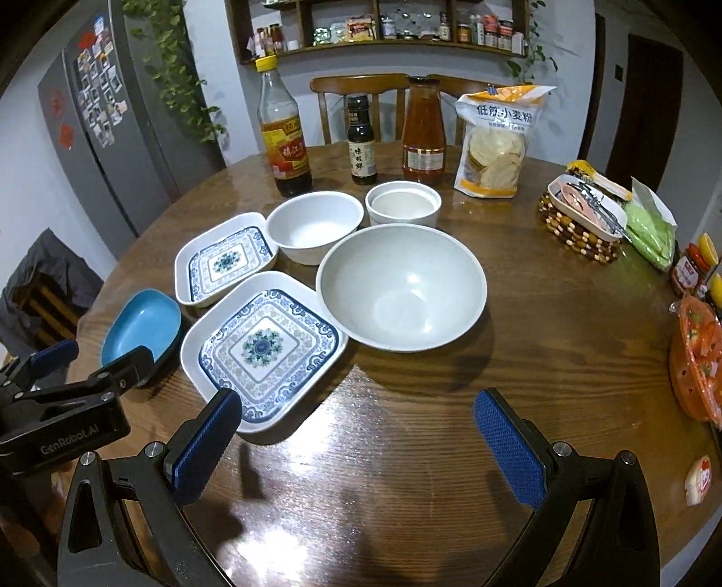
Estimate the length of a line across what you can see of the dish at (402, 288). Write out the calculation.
Real size ≈ 14.0 cm
Opposite edges: (316, 288), (486, 288)
Size in pixels = 486 − 316 = 170 px
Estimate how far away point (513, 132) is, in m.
0.307
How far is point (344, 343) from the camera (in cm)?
23.4
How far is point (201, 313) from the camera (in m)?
0.296
